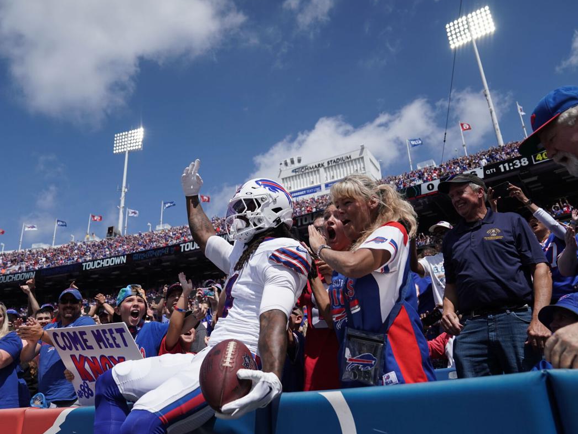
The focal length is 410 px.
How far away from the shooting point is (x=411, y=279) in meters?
2.32

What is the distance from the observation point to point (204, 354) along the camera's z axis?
6.05 feet

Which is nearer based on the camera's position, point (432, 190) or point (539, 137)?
point (539, 137)

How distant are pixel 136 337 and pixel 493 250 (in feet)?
11.1

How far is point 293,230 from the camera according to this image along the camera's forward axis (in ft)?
9.67

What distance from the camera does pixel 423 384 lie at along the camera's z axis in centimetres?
140

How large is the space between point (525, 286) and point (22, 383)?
16.5 ft

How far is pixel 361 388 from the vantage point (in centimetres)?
152

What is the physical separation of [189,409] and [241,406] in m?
0.40

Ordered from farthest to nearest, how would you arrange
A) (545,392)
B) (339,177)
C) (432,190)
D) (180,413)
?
(339,177) > (432,190) > (180,413) > (545,392)

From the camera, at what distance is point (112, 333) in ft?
8.82

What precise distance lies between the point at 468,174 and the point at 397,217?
1.42 metres

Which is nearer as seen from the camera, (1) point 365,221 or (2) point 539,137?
(2) point 539,137

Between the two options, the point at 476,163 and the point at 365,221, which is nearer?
the point at 365,221

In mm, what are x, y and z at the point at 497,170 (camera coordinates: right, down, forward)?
(9335, -2050, 18488)

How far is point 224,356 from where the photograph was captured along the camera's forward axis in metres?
1.51

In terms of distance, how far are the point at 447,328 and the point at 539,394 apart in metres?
1.97

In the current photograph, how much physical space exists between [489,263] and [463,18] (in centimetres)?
3466

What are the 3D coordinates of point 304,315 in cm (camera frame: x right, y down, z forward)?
(15, 96, 401)

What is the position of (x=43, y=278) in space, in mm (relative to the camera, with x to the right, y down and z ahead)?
(-19183, 4807, 31347)

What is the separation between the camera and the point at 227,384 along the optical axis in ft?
4.71

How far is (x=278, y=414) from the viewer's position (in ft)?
5.52

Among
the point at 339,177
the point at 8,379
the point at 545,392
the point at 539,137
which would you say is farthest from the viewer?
the point at 339,177
